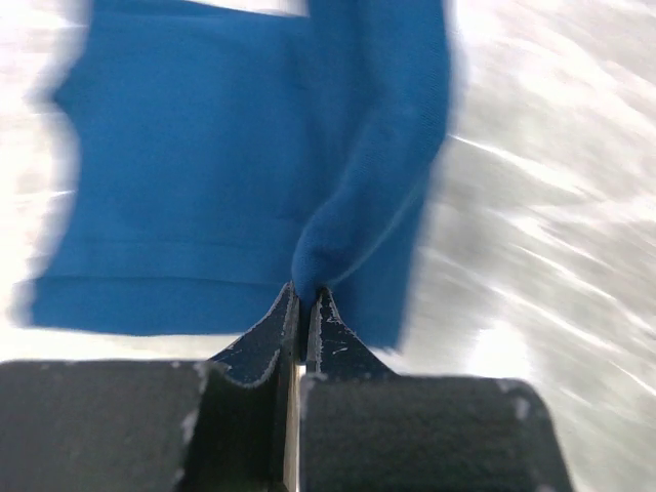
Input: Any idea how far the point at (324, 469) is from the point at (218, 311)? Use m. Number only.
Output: 0.251
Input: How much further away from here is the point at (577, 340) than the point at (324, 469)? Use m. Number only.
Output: 0.213
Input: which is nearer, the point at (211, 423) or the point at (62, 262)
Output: point at (211, 423)
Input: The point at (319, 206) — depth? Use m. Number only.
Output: 0.265
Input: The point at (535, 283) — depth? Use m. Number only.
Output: 0.249
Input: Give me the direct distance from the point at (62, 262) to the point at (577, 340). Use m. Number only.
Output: 0.352
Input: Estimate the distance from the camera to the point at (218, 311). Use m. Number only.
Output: 0.268
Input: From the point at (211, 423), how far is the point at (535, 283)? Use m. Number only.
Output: 0.254
